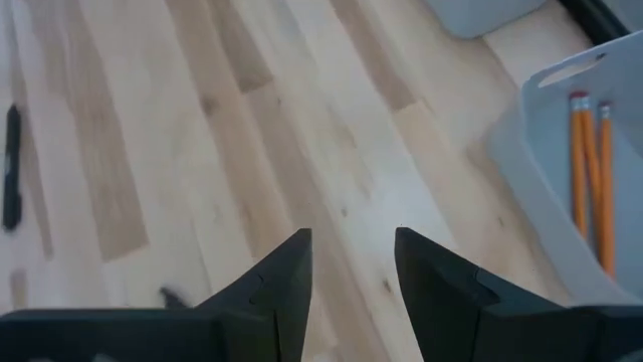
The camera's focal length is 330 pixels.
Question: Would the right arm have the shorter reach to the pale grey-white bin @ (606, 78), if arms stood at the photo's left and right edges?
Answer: yes

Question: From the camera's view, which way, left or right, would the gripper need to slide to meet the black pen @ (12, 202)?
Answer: left

